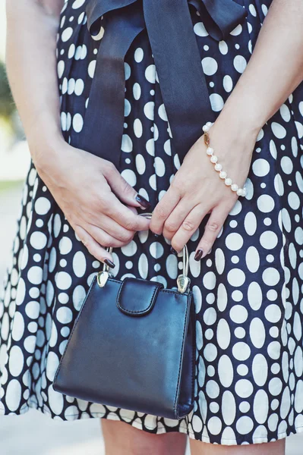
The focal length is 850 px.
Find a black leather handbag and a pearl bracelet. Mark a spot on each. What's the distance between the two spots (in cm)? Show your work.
Black leather handbag: pixel (134, 346), depth ≈ 103.7 cm
Pearl bracelet: pixel (219, 165), depth ≈ 102.4 cm
Gap across the image ≈ 24.4 cm
Depth gap = 103.7 − 102.4 = 1.3 cm
Straight-line distance = √(gap across the image² + depth gap²) = √(24.4² + 1.3²) = 24.4 cm
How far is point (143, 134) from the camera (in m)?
1.10
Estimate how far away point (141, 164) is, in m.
1.10
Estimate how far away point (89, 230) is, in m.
1.10
